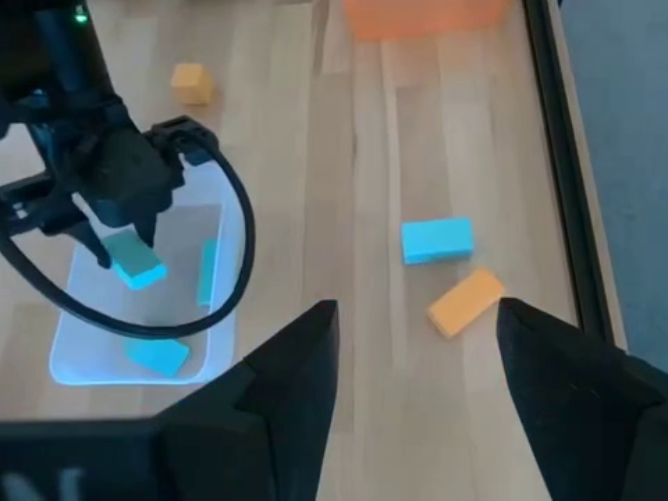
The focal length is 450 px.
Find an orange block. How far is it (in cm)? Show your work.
Pixel: (472, 297)
Edges: (437, 325), (495, 278)
Size in the image = sqrt((495 - 437)^2 + (325 - 278)^2) = 75 px
Actual size ≈ 6.4 cm
Distance = focal length * actual size / size in the image = 450 * 6.4 / 75 = 38.4 cm
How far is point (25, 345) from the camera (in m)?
0.426
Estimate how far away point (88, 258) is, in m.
0.391
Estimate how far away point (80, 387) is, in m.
0.408
